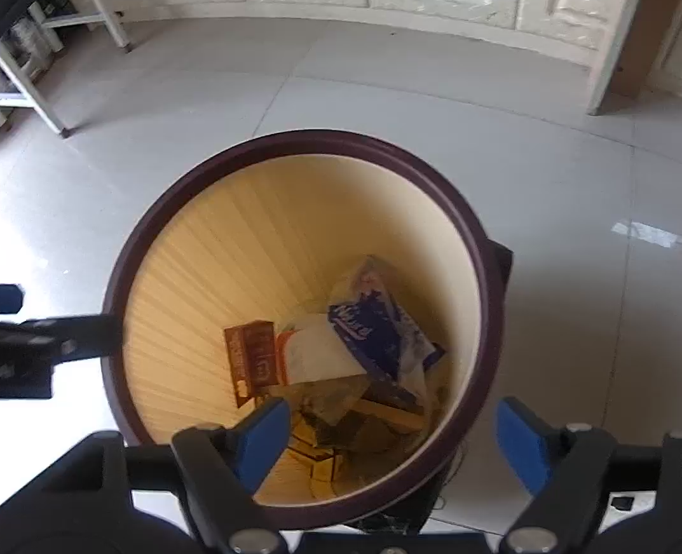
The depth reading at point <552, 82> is 0.92 m.
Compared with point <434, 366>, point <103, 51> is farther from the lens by 0.87 m.
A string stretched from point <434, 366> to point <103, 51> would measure 1.46 m.
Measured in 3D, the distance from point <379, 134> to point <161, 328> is 0.71 m.
